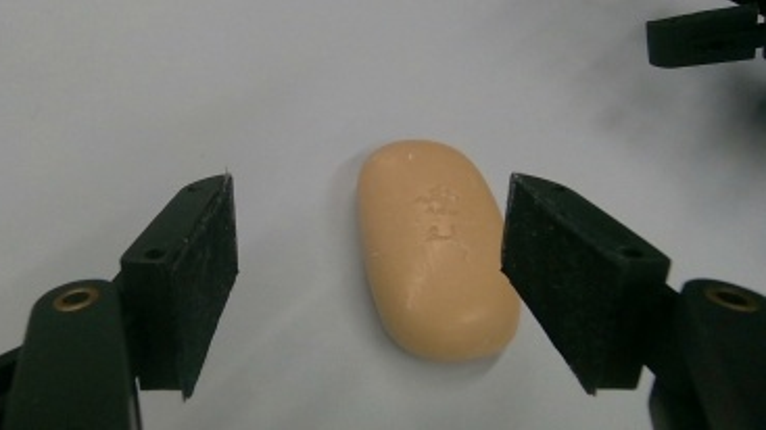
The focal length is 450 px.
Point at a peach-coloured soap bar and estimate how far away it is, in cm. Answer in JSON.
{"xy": [439, 247], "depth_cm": 16.1}
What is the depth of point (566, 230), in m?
0.078
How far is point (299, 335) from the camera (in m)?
0.164
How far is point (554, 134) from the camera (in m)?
0.231
